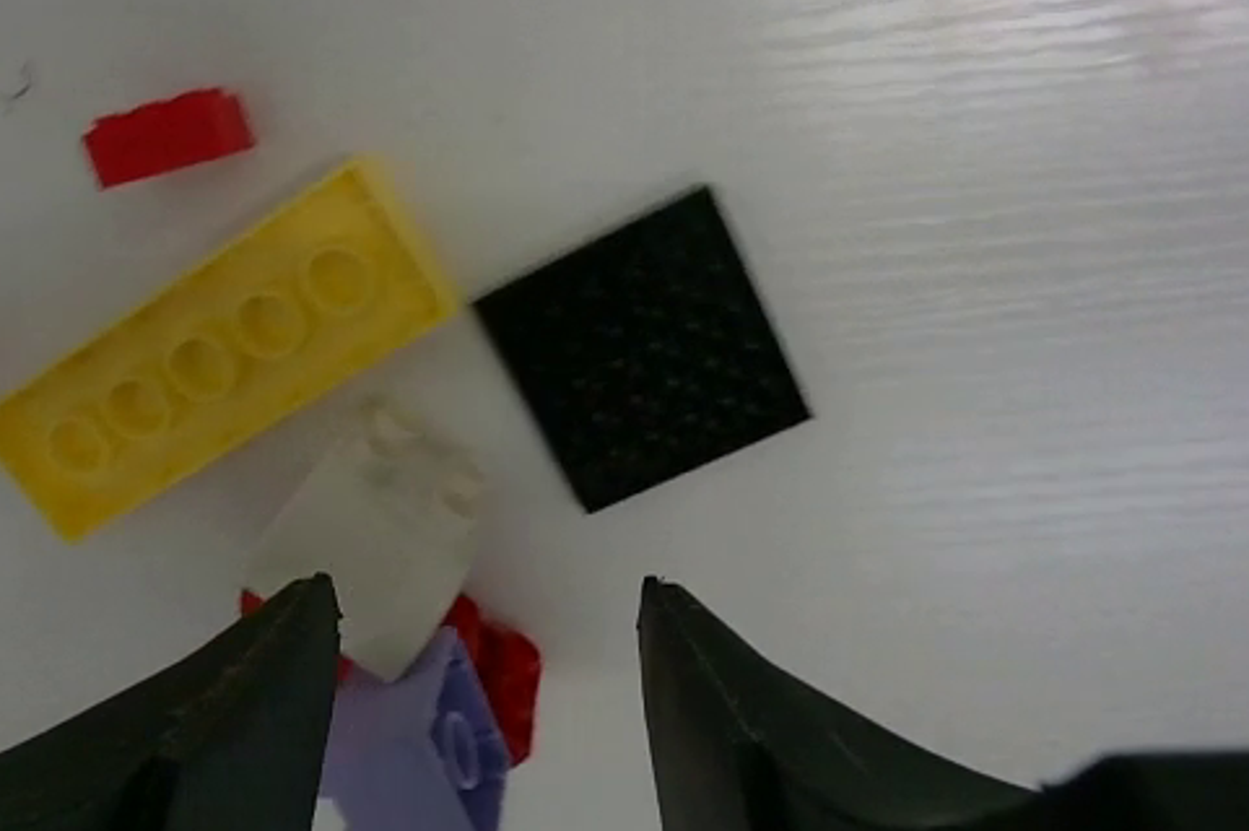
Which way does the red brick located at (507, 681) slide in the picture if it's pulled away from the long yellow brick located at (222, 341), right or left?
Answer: Right
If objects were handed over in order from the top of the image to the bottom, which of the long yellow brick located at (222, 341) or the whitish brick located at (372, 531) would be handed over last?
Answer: The whitish brick
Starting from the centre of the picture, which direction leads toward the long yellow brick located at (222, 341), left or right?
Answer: Left
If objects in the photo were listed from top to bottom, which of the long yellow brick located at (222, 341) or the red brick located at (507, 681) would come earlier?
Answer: The long yellow brick
